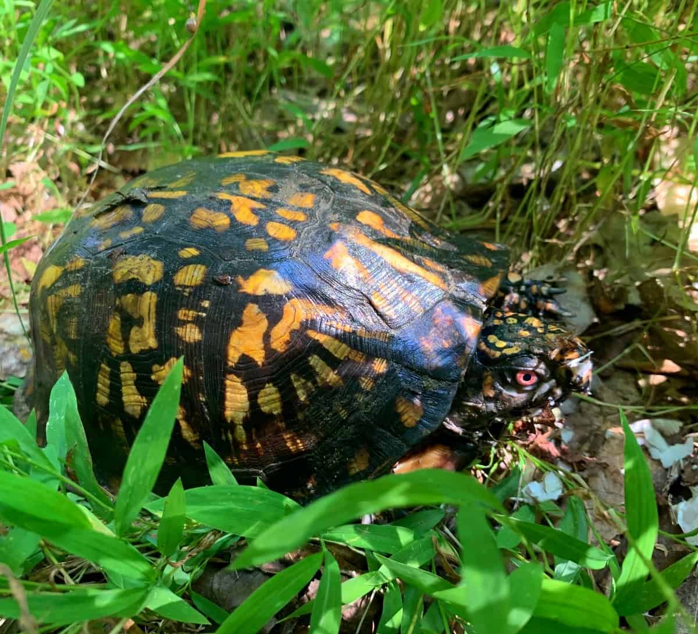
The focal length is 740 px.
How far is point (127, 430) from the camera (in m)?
0.245
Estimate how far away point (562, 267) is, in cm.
31.5
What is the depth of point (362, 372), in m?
0.231
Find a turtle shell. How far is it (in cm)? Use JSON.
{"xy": [260, 319], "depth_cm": 22.8}
